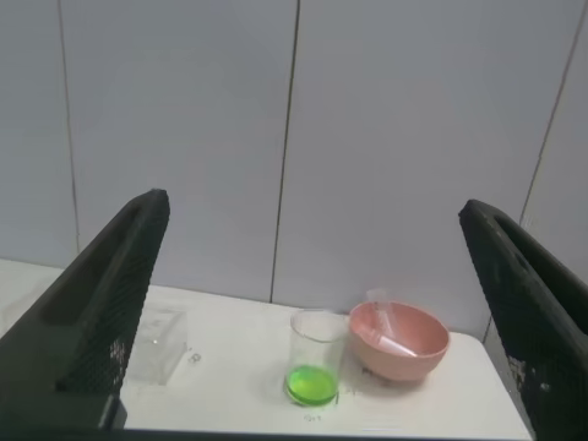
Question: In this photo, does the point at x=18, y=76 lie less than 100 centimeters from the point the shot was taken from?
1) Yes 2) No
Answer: 1

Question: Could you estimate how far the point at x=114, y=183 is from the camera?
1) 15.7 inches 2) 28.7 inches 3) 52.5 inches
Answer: 2

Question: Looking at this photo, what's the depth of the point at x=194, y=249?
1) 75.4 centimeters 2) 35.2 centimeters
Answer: 1

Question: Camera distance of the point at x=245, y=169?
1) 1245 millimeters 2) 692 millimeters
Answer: 2

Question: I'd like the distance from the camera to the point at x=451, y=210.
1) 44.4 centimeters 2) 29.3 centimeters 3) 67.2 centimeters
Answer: 3

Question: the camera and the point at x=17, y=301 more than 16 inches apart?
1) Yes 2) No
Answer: 1

